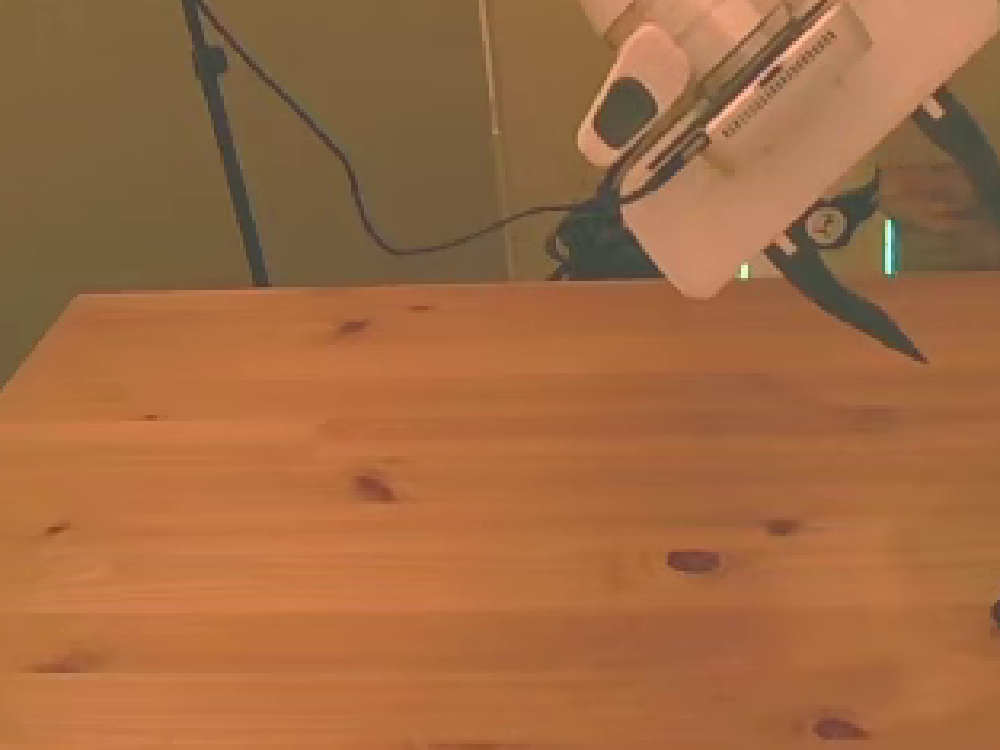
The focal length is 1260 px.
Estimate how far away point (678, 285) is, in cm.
61.0
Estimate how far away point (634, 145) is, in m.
0.579
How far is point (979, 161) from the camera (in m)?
0.596
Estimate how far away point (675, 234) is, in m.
0.604
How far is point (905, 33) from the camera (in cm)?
57.5
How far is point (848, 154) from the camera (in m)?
0.591
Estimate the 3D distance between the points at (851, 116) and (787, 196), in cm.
4.7
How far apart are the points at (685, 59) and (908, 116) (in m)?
0.112
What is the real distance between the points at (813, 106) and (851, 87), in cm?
1.9
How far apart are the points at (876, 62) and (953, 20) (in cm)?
3.8
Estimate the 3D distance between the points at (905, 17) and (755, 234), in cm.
11.9
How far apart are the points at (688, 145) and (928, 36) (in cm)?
11.9
